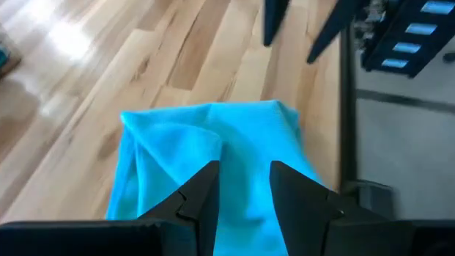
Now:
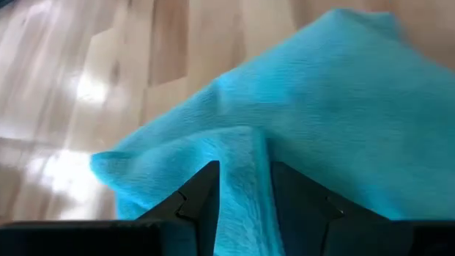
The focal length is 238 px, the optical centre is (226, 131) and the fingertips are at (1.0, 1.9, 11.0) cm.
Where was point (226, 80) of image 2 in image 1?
[215, 106]
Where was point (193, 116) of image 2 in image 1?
[192, 116]
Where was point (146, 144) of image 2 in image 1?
[159, 118]
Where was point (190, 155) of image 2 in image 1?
[184, 134]
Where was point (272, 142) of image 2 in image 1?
[224, 147]
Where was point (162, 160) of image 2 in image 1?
[166, 132]
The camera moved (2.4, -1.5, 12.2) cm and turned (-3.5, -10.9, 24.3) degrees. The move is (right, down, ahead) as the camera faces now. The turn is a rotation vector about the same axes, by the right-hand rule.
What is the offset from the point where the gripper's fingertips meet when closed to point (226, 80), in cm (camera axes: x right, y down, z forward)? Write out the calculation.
Same point in image 1: (215, 106)
Lens distortion: small
Without the rotation = (215, 106) rotated by (3.5, 10.9, -24.3) degrees = (247, 89)
Parallax in x = 247 - 226 = 21 px
Pixels from centre = 247 - 226 = 21 px
Depth = (focal length × move right - pixels from centre × move ahead) / parallax = (238 × 2.4 - 21 × 12.2) / 21 = (571.2 - 256.2) / 21 = 315 / 21 = 15.0 cm
Right of the camera = (x - centre x) × depth / focal length = (226 - 226) × 15.0 / 238 = 0.0 cm
Down from the camera = (y - centre y) × depth / focal length = (80 - 131) × 15.0 / 238 = -3.2 cm
From the fingertips = (right, down, depth) - fingertips = (0.0, -3.2, 15.0) - (1.0, 1.9, 11.0) = (-1.0, -5.1, 4.0) cm
Between the fingers? no
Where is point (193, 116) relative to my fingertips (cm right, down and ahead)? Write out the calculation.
Same point in image 1: (192, 116)
Lens distortion: small
Without the rotation = (192, 116) rotated by (3.5, 10.9, -24.3) degrees = (230, 108)
Parallax in x = 230 - 193 = 37 px
Pixels from centre = 230 - 226 = 4 px
Depth = (focal length × move right - pixels from centre × move ahead) / parallax = (238 × 2.4 - 4 × 12.2) / 37 = (571.2 - 48.8) / 37 = 522.4 / 37 = 14.1 cm
Right of the camera = (x - centre x) × depth / focal length = (193 - 226) × 14.1 / 238 = -2.0 cm
Down from the camera = (y - centre y) × depth / focal length = (116 - 131) × 14.1 / 238 = -0.9 cm
From the fingertips = (right, down, depth) - fingertips = (-2.0, -0.9, 14.1) - (1.0, 1.9, 11.0) = (-3.0, -2.8, 3.1) cm
Between the fingers? no
